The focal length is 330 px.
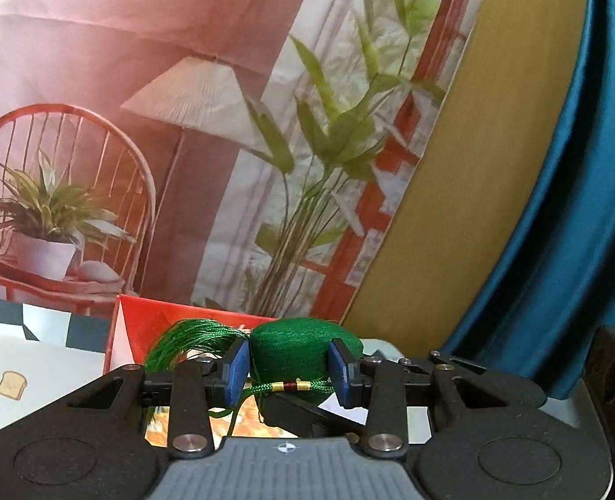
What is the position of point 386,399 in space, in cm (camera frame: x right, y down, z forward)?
(2.0, 3.7, 7.5)

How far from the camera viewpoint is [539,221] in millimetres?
623

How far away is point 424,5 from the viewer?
514mm

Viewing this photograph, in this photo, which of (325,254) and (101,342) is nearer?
(101,342)

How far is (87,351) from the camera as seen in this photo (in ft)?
1.258

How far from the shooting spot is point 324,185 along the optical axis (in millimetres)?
638

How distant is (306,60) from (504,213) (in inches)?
21.38

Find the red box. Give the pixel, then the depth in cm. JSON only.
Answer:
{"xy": [146, 321], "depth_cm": 37.0}

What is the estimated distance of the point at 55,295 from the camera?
0.511m

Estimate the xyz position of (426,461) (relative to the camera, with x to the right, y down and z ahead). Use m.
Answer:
(0.024, 0.040, 0.051)

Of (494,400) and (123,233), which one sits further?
(123,233)

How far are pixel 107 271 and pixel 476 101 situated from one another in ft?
2.815

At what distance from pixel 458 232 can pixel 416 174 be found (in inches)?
6.54

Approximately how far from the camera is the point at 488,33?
1.829 ft

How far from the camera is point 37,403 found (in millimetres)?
265

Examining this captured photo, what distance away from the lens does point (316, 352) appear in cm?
13.7

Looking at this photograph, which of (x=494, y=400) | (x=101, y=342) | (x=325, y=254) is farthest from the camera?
(x=325, y=254)

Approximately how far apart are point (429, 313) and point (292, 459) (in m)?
0.795
